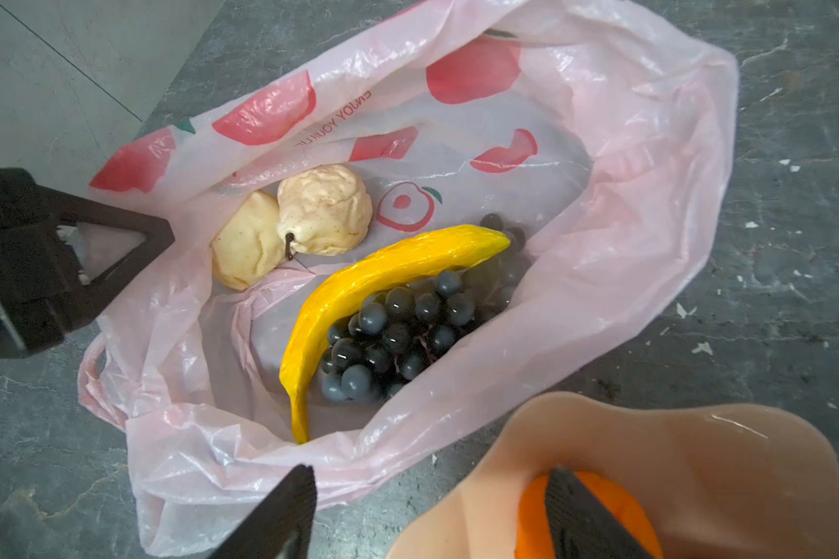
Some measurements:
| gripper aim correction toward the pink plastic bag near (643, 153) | right by 100 mm, then up by 73 mm |
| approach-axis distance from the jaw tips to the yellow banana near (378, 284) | 150 mm |
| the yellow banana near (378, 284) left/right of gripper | left |
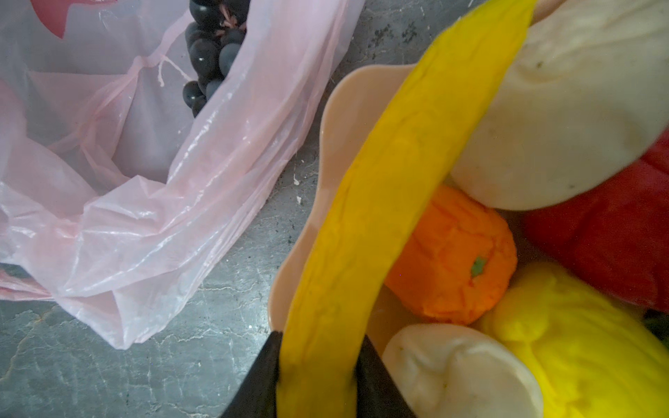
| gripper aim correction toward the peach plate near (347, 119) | right by 14 mm, then up by 74 mm |
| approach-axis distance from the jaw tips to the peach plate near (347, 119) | 50 mm |
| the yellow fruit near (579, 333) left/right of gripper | right |
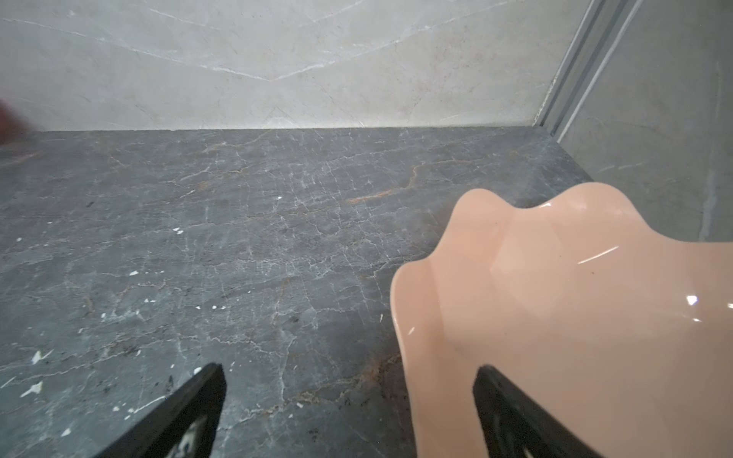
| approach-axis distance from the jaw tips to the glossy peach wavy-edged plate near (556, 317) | 77 mm |
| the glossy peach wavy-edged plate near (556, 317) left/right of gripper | right |
